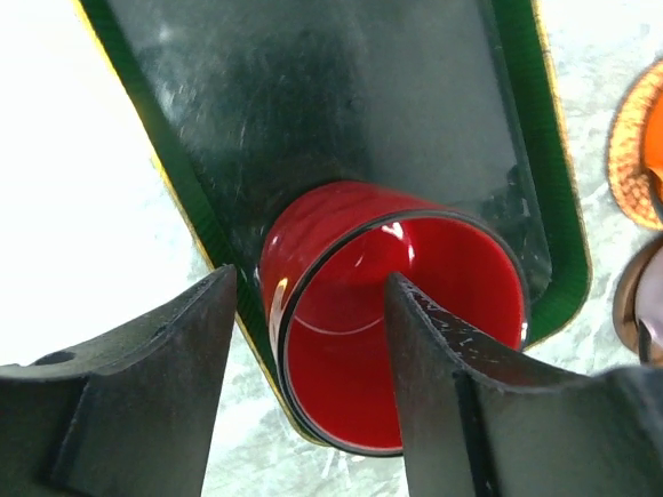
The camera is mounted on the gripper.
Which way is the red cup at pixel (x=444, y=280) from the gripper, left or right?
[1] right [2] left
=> 1
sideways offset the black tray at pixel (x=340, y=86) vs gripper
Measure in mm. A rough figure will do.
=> 10 mm right
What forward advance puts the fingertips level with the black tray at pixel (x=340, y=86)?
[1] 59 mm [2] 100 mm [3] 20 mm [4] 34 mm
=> 2
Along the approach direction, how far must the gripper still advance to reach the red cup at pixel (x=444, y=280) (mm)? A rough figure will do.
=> 22 mm
